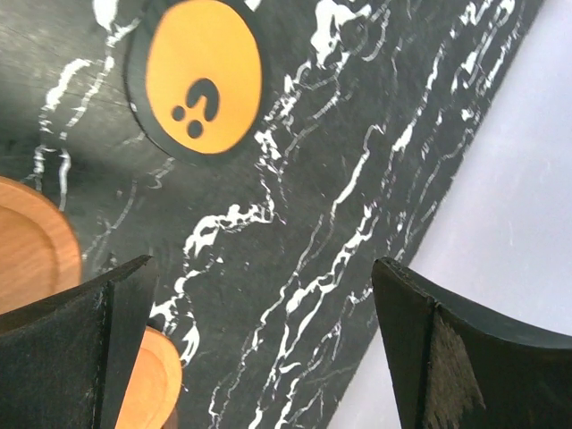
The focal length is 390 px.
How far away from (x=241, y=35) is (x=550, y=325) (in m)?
0.357

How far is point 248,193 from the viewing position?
24.0 cm

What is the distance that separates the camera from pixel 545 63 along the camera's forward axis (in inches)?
17.13

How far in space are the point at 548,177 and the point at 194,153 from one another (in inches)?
14.36

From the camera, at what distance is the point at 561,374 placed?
0.167 feet

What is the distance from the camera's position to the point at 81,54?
0.534 feet

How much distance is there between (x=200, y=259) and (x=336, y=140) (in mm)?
126

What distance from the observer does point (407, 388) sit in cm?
11.0

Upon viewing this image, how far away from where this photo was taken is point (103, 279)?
11.4 centimetres

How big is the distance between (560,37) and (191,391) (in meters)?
0.520

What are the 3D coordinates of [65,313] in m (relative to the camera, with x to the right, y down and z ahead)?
(-0.051, 0.023, 0.088)

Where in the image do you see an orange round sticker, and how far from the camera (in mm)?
[202,76], 197 mm

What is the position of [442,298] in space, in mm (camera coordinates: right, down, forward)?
(40, 21, 99)

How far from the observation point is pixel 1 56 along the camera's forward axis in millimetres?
146

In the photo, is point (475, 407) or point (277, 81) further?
point (277, 81)

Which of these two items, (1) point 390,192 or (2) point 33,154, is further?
(1) point 390,192

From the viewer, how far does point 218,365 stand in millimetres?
269

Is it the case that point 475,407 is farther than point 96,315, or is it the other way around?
point 96,315
